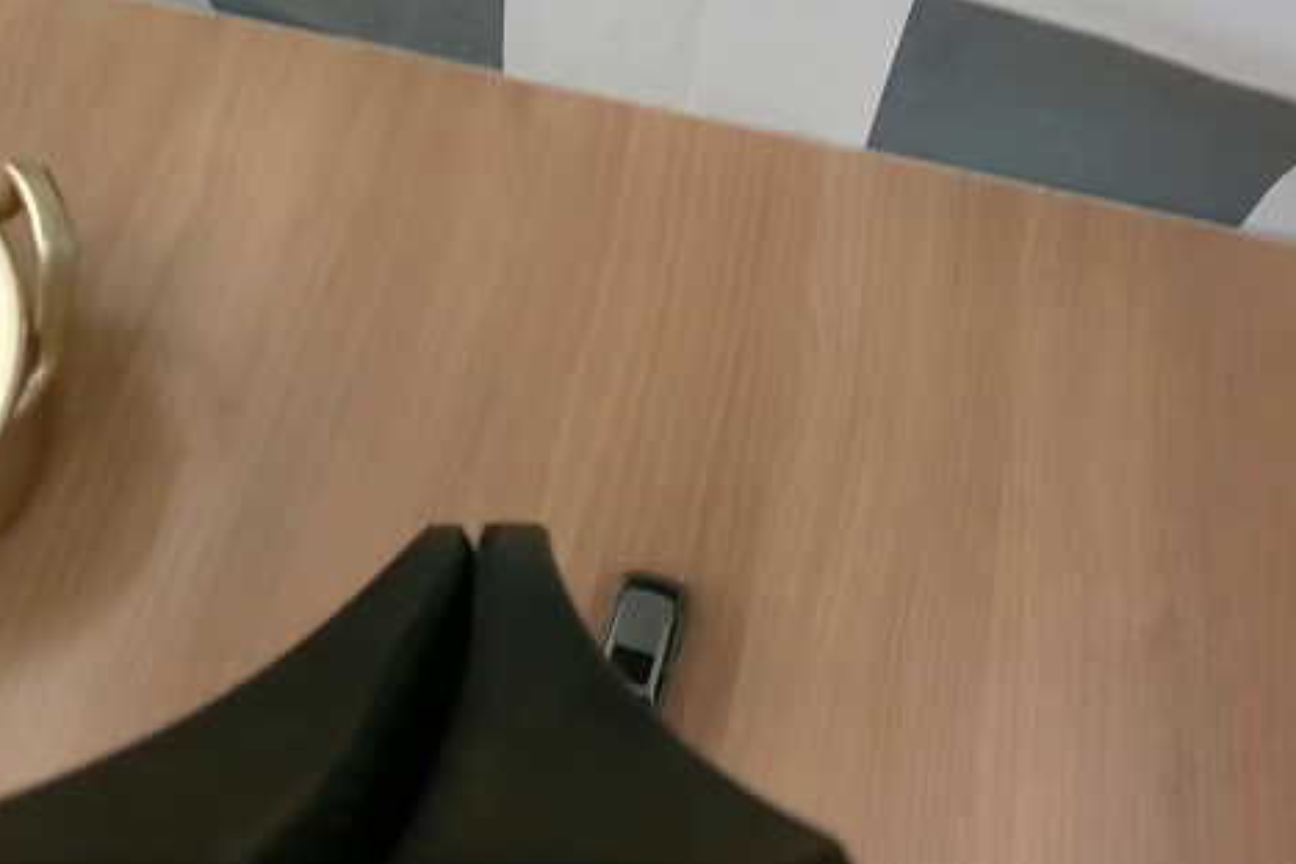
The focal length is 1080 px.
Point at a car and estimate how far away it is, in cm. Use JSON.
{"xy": [643, 627], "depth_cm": 35.0}
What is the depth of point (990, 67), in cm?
40.5
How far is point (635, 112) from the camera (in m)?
0.455
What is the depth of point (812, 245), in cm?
43.1
